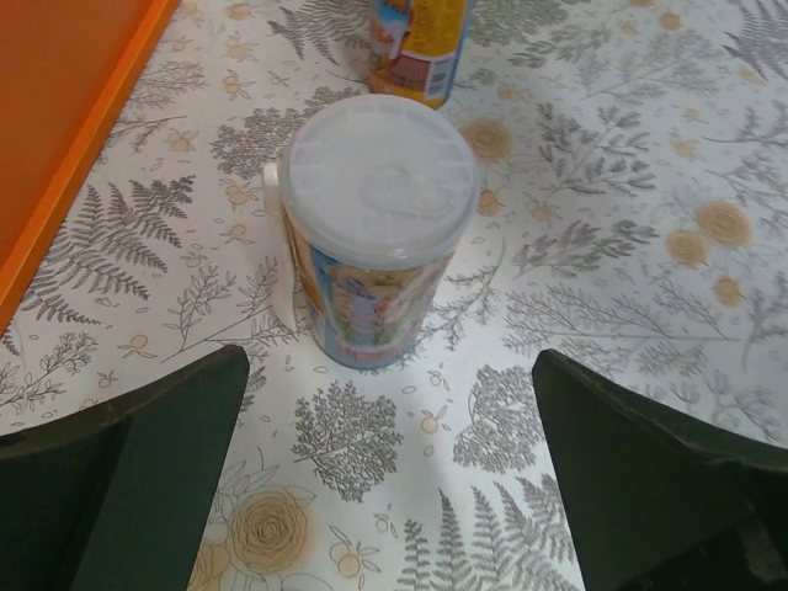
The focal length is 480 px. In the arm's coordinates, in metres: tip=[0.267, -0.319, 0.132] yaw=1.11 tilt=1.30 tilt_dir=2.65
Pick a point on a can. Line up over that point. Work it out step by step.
Can: pixel (416, 36)
Spot straight below the gripper: (359, 429)
Error right in the picture ≈ 0.023 m
Error up in the picture ≈ 0.227 m
Picture right, in the arm's axes = (cos(yaw), sin(yaw)) = (cos(1.11), sin(1.11)) = (0.445, 0.896)
Picture up, in the arm's axes = (-sin(yaw), cos(yaw)) = (-0.896, 0.445)
Move = error right · picture right + error up · picture up = 0.023 · (0.445, 0.896) + 0.227 · (-0.896, 0.445) = (-0.193, 0.122) m
New position = tip + move = (0.267, -0.319) + (-0.193, 0.122) = (0.074, -0.197) m
Distance to move = √((-0.193)² + 0.122²) = 0.228 m
Lined up to begin with (within 0.02 m)? 0.228 ≥ 0.02, so no
